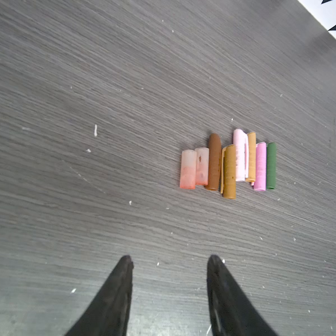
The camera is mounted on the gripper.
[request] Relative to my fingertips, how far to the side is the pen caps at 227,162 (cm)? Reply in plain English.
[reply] 6.9 cm to the right, roughly.
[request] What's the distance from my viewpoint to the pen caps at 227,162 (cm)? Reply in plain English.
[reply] 21.1 cm.
